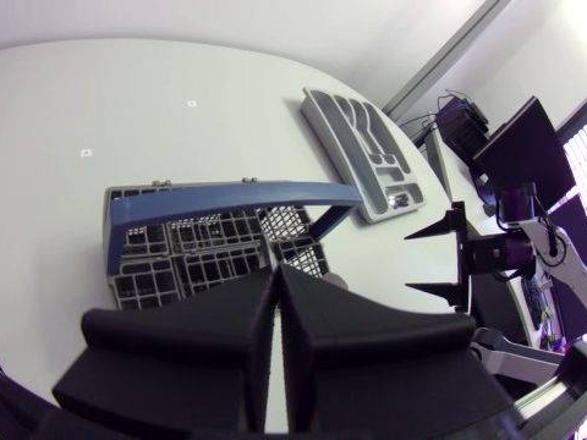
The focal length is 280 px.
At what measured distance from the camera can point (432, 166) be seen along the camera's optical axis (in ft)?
4.011

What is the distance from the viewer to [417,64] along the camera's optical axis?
1111 millimetres

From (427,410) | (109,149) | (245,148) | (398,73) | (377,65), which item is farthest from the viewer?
(398,73)

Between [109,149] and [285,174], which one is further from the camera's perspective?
[285,174]

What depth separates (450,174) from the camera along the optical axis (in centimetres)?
106.0

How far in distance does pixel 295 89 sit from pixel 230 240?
589 mm

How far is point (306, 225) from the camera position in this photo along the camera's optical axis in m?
0.321

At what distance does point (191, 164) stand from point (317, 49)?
69.6cm

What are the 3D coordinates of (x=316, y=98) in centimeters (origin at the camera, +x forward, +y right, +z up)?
(66.0, 6.1, 31.0)

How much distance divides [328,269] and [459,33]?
3.083 ft

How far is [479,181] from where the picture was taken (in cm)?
127.7

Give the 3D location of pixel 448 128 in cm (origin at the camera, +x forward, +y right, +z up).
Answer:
(122.5, 81.2, 45.5)

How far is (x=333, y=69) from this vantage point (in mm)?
956

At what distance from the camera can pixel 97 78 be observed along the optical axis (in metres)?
0.388

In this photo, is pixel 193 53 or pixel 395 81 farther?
pixel 395 81

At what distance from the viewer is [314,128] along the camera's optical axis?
0.638m

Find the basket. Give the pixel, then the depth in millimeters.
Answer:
[149,238], 221 millimeters

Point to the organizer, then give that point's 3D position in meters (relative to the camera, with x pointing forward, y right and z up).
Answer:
(369, 135), at (0.740, 0.219, 0.238)

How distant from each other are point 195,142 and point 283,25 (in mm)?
524
